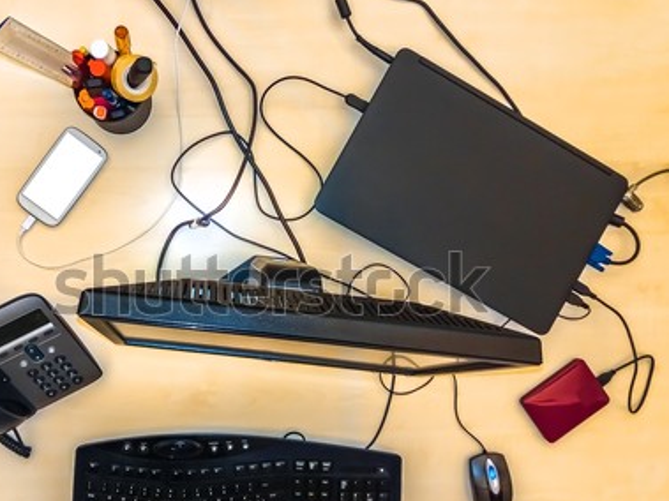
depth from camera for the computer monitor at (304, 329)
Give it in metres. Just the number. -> 1.218
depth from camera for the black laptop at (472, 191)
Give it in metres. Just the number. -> 1.550
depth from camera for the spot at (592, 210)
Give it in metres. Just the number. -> 1.554
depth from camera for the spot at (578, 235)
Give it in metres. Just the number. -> 1.553
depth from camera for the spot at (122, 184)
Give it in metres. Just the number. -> 1.601
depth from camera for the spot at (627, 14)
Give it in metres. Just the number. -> 1.637
